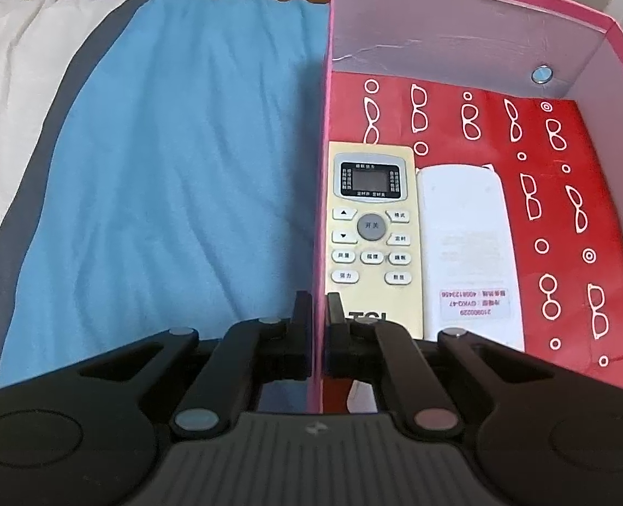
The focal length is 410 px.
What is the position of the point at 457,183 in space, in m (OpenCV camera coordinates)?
(0.080, -0.037, 0.211)

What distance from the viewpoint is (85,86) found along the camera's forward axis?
0.834 ft

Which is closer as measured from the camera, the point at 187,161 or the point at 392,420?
the point at 392,420

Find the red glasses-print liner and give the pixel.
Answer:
[576, 174]

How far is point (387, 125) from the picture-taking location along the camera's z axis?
0.230 meters

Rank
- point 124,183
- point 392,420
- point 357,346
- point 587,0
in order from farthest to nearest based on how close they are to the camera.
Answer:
point 587,0 → point 124,183 → point 357,346 → point 392,420

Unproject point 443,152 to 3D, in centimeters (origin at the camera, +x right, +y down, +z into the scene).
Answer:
(7.7, -5.8, 22.6)

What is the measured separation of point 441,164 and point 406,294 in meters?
0.083

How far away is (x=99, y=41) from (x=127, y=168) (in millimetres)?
144

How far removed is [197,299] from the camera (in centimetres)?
20.6

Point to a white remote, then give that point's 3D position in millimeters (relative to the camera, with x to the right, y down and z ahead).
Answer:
(466, 251), at (78, 0, 196)

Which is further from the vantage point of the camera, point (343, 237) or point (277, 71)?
point (277, 71)

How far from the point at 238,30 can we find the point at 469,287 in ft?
0.831

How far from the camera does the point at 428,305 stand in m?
0.185

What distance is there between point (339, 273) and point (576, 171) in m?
0.176

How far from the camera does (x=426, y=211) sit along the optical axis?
0.668 ft

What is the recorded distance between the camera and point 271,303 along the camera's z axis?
208 mm

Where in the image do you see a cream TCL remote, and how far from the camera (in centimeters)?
(372, 241), 19.5 centimeters

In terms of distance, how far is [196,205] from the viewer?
22.5 cm

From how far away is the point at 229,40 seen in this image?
278mm
